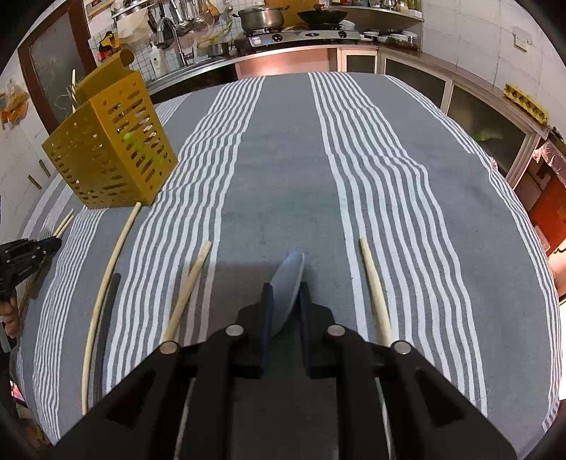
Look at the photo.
Range to pixel <298, 214> in mm? A rough figure will do. Leave out the unit.
Answer: 157
Looking at this photo, what's the depth of pixel <206, 102> in mm? A rough figure will do. Leave out the unit.
Answer: 341
which is nearer, pixel <208, 410> or pixel <216, 105>
Answer: pixel <208, 410>
Not the pixel distance, the real one: how far is pixel <208, 410> from pixel <370, 119> in mm? A rough figure will do. Leave out the unit.
Answer: 289
What's the camera depth reading for pixel <296, 85> in mm? A rough figure will do. Leave out the unit.
Answer: 327
What's the distance to pixel <150, 276> from the camera position in mm? A rough figure will do. Leave out the unit.
Answer: 144
Find the depth of pixel <370, 119>. [mm] A rough figure will do. Leave out the unit.
Answer: 224
Estimate the true distance between pixel <296, 85> and pixel <206, 102>. [mm] A rough figure will do. Leave out the unit.
Answer: 171
